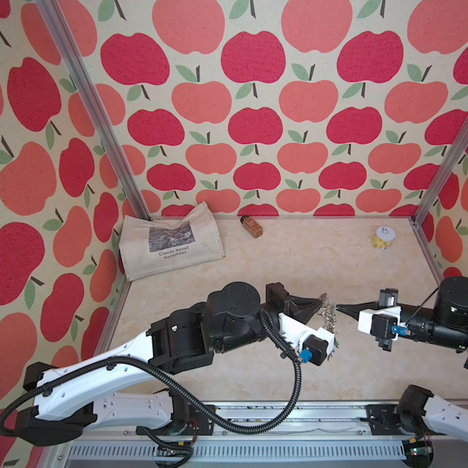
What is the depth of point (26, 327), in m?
0.68
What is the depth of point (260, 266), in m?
1.08
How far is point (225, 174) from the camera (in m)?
1.12
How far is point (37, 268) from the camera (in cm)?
68.3
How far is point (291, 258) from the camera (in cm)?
110.6
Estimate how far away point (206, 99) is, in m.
0.92
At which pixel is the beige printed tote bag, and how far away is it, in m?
(148, 248), 1.033 m
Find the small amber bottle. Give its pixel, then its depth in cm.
(251, 226), 116.1 cm
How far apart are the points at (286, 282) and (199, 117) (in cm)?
64.4
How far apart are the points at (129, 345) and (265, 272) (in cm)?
68.1
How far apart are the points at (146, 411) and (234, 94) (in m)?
0.89
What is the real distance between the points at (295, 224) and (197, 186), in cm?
43.7
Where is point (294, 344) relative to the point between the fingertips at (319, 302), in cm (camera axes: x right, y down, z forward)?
-5.8, 4.0, -11.0
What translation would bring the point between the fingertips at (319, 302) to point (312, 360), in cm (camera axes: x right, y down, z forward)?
-3.3, 5.8, -12.8
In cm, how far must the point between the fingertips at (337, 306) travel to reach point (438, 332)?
16.5
